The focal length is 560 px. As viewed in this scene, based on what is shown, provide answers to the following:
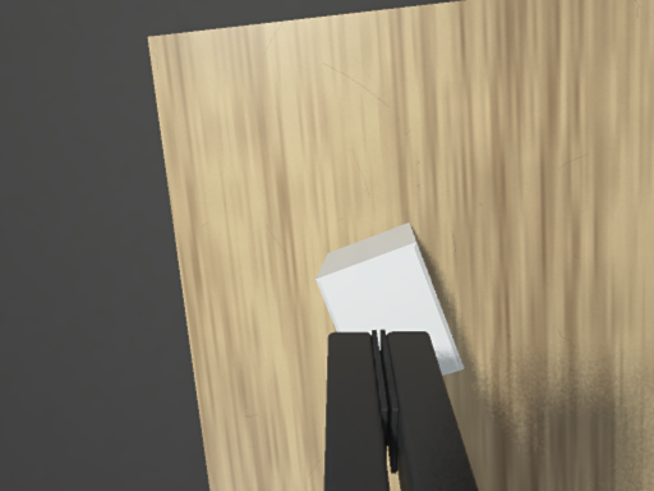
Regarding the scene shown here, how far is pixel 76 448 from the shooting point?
0.27m

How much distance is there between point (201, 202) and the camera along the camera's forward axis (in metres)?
0.24

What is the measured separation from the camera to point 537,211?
22.6 cm

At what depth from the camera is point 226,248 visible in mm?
241

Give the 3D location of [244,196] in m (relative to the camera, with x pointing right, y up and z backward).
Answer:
(-0.035, 0.021, -0.236)

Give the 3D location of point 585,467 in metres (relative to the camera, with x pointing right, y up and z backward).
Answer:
(0.113, -0.097, -0.244)

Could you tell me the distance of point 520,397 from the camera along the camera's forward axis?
0.24 metres

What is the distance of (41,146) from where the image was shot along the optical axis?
24.2 cm

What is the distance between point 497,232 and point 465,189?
0.02m

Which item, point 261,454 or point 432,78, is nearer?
point 432,78

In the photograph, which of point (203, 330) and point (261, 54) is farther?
point (203, 330)

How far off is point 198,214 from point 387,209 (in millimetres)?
81

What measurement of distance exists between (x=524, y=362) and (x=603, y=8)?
143mm

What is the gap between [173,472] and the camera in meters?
0.27

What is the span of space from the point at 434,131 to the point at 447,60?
0.090 ft

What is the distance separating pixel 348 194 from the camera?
23.2 centimetres

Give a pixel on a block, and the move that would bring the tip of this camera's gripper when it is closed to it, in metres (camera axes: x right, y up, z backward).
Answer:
(386,292), offset (0.007, 0.014, -0.041)
